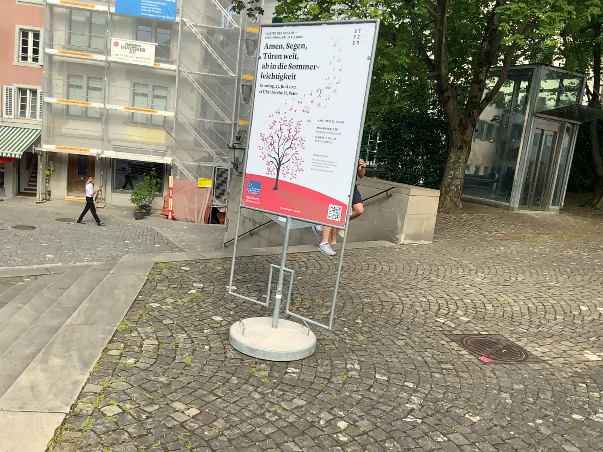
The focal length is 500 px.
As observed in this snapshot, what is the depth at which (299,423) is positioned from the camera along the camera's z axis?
100 inches

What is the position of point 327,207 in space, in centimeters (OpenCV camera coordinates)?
(21, -13, 339)

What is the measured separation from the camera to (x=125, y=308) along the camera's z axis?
3.69 metres

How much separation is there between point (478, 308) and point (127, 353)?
3282 mm

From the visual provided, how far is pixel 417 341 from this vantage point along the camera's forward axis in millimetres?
3908

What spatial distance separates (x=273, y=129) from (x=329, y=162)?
0.54 meters

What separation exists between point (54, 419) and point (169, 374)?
0.69 m

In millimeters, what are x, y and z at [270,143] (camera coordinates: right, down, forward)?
(-186, -597, 3633)

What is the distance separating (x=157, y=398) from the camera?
264cm

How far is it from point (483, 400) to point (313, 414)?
3.74ft

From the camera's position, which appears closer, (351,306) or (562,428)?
(562,428)

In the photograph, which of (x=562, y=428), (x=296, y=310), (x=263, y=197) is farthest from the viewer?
(x=296, y=310)

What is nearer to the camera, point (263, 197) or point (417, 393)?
point (417, 393)

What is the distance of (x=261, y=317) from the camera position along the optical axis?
382 centimetres

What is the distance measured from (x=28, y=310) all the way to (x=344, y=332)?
98.0 inches

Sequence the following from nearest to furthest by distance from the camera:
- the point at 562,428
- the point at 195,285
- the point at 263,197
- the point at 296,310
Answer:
the point at 562,428
the point at 263,197
the point at 296,310
the point at 195,285

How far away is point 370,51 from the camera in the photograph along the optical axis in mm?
3176

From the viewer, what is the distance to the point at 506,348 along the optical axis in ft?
13.1

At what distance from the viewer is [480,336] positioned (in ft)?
13.7

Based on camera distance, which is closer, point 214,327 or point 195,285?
point 214,327

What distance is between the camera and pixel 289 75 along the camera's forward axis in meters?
3.50

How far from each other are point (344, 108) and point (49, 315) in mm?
2649

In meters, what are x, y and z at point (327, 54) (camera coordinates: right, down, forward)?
(0.20, -1.13, 3.31)
